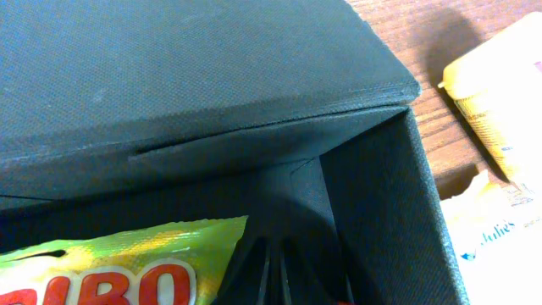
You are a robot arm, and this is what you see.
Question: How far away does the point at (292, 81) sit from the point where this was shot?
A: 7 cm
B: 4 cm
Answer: A: 7 cm

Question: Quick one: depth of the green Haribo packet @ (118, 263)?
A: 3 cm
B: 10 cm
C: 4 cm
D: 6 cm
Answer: B: 10 cm

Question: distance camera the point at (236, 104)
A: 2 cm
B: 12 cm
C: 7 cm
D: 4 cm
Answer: C: 7 cm

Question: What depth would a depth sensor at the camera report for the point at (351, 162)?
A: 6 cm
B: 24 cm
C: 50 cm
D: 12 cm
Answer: D: 12 cm

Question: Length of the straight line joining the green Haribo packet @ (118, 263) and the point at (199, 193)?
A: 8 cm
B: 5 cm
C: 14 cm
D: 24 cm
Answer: B: 5 cm

